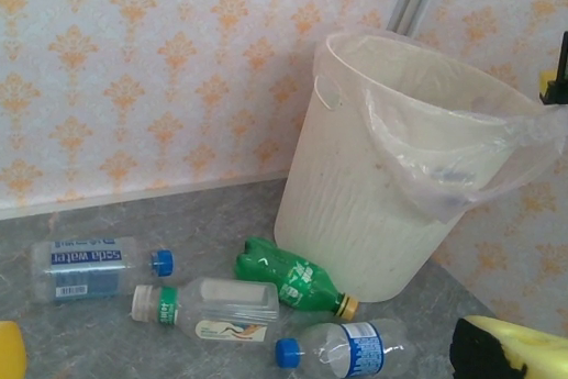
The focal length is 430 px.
Q1. If a vertical line through the gripper splits the frame and I delete the piece holding the blue cap at (288,350), is it the left or right piece that gets deleted?
(a) left
(b) right
A1. (b)

Q2. If you cut out the blue-capped bottle at (84,268) and the blue cap at (288,350) and pasted them in a row keeping their left-to-right order, which would be leftmost, the blue cap at (288,350) or the blue-capped bottle at (84,268)?
(a) the blue-capped bottle
(b) the blue cap
A2. (a)

